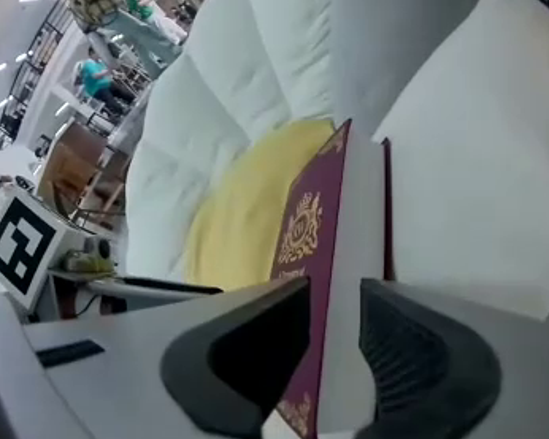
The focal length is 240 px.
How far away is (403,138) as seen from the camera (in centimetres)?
18.8

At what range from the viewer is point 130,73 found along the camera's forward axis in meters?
3.819

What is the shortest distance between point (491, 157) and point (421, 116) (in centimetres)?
8.3

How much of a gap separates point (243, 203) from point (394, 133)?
298 mm

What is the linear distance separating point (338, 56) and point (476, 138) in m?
0.259

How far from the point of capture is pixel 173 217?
1.869 feet

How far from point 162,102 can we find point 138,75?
4.503 m

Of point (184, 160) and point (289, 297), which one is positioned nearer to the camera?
point (289, 297)

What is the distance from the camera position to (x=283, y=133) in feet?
1.479

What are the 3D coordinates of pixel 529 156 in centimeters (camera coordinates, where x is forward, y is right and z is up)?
(8.0, 13.6, 2.7)

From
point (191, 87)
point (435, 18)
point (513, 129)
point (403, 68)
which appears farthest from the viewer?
point (191, 87)

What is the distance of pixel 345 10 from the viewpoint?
0.777ft

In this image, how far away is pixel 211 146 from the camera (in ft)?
1.873

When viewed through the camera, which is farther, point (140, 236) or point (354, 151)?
point (140, 236)

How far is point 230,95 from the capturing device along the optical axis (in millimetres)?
511

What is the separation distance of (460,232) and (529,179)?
58 mm

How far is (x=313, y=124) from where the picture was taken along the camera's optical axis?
0.400 m

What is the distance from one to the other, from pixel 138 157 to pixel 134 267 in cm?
27.5

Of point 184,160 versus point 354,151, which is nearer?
point 354,151

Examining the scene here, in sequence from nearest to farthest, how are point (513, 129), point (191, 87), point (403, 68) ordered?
point (513, 129) < point (403, 68) < point (191, 87)

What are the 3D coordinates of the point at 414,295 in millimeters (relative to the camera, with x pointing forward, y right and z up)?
(80, 50, -31)

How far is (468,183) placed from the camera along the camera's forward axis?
0.124m

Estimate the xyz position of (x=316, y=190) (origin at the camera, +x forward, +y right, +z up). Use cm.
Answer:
(18.7, 3.2, 2.2)
